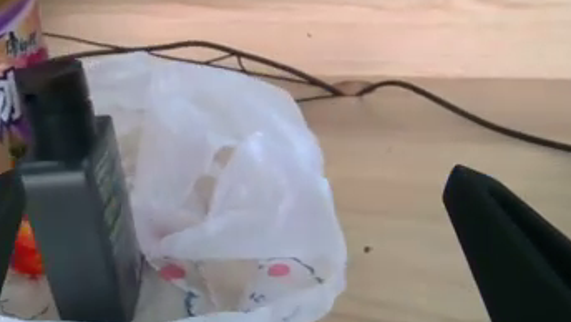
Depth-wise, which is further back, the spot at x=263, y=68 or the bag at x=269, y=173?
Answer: the spot at x=263, y=68
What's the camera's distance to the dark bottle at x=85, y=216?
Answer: approx. 243 millimeters
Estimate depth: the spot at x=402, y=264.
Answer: approx. 333 millimeters
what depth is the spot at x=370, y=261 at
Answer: approx. 335 millimeters
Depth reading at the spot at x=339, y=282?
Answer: approx. 250 millimeters
